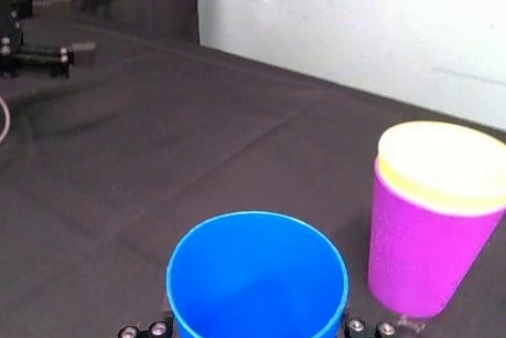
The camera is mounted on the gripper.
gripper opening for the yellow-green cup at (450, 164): 5.9 centimetres
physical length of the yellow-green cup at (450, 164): 10.4 centimetres
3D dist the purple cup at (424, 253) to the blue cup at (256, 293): 8.6 centimetres
